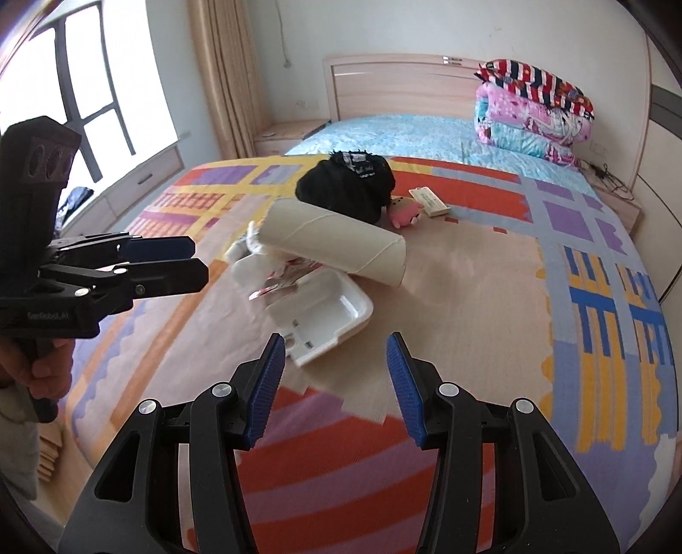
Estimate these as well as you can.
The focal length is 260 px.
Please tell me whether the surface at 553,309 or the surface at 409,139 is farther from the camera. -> surface at 409,139
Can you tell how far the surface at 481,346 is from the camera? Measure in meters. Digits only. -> 0.153
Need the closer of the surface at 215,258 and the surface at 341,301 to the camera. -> surface at 341,301
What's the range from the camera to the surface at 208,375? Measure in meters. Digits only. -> 0.165
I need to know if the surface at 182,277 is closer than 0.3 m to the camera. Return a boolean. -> true
